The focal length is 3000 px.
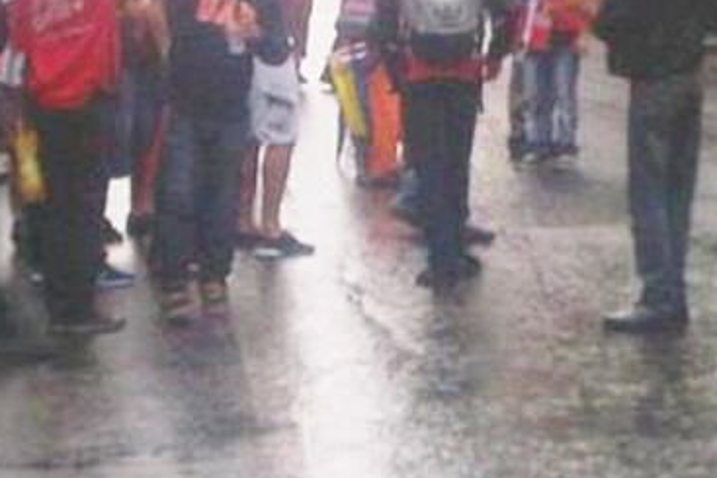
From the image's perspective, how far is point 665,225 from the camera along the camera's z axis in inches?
461

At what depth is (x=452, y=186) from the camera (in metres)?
12.9

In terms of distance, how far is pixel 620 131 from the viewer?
22.4 metres

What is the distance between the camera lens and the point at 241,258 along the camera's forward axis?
14113 mm

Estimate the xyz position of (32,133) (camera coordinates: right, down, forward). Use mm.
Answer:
(-1254, -405, 11487)

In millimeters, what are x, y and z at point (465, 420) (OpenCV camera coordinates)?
(345, 583, 9659)

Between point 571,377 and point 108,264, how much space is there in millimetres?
3774

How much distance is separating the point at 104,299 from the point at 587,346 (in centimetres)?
245

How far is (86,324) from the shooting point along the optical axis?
1163 cm

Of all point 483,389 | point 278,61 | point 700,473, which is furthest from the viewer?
point 278,61

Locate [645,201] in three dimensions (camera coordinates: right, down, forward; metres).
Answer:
(1.12, -0.14, 11.70)

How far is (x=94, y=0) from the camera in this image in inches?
446

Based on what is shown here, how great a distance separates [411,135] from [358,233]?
2.35m

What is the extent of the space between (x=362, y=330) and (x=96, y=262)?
1070mm

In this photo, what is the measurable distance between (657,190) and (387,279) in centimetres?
198

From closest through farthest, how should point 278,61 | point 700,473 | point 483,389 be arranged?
point 700,473, point 483,389, point 278,61

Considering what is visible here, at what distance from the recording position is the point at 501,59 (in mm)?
13463

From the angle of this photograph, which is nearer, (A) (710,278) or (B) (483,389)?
(B) (483,389)

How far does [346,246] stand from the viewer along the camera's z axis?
14.7 meters

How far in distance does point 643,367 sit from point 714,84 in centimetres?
1858

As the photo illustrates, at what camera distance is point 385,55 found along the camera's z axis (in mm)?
13141

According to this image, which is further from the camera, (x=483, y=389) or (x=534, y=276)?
(x=534, y=276)

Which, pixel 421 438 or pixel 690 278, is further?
pixel 690 278
